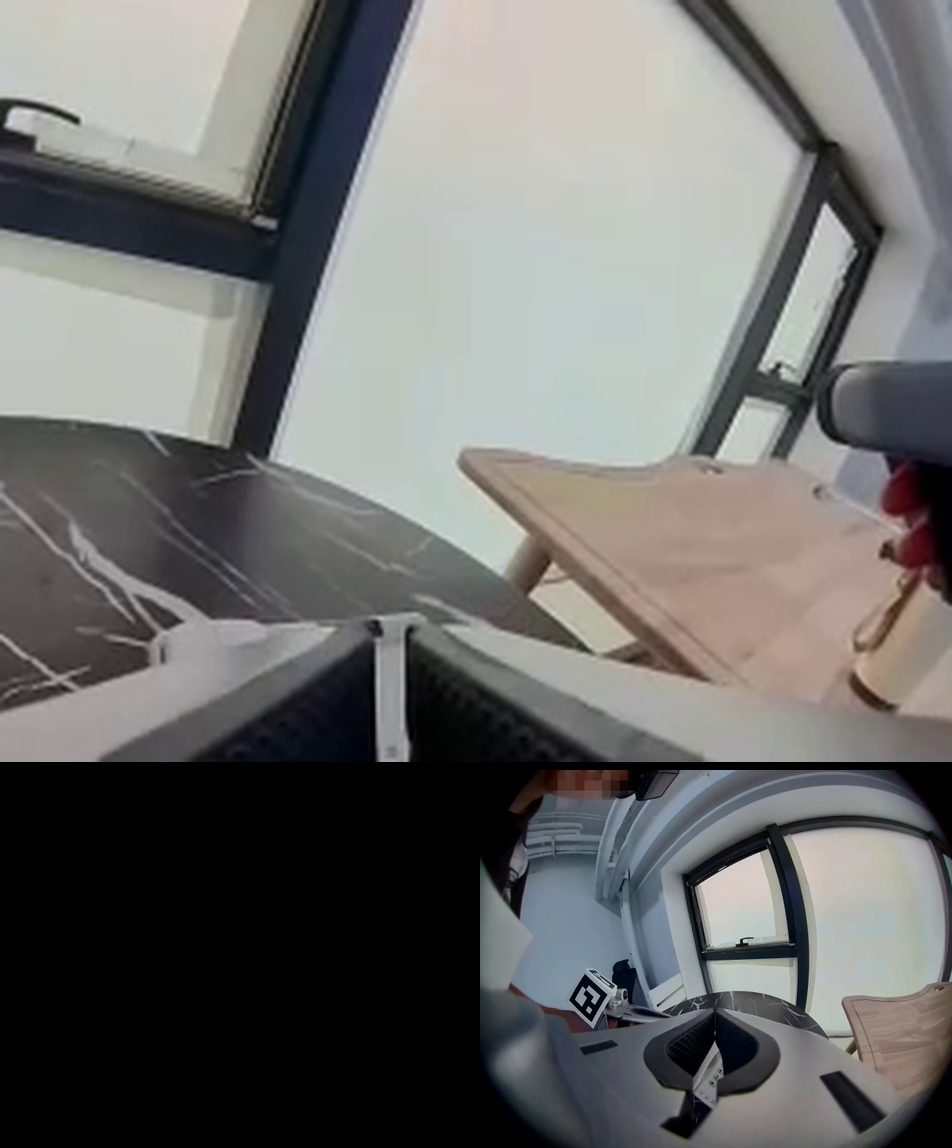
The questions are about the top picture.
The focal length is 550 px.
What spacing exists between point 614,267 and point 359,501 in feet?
3.293

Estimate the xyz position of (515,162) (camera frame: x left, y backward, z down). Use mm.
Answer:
(-86, -1057, -437)

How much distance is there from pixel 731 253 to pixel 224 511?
1.668 metres

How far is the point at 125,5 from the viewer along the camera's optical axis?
1.865 feet

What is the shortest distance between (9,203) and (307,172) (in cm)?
41.6

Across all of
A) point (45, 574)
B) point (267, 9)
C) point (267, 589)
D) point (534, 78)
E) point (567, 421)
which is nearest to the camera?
point (45, 574)

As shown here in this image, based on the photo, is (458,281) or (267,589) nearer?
(267,589)

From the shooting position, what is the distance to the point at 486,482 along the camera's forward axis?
676 mm

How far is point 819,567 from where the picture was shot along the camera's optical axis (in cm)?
80.9

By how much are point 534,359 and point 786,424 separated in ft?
5.740

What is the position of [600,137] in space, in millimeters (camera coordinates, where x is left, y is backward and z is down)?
(-285, -1160, -540)

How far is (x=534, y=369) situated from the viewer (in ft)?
4.342

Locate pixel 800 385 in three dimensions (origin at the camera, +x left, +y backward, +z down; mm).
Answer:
(-1483, -2379, 25)

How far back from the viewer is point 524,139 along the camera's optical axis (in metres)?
1.046

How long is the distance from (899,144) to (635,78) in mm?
975

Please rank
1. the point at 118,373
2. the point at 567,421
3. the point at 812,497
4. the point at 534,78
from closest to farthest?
the point at 118,373 < the point at 534,78 < the point at 812,497 < the point at 567,421

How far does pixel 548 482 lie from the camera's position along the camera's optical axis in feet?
2.420

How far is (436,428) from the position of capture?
3.979 ft

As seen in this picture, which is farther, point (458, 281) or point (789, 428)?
point (789, 428)

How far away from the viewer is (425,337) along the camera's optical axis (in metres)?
1.096

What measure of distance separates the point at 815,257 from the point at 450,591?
7.101ft

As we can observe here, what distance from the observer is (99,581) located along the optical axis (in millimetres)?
314

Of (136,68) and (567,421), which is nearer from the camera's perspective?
(136,68)
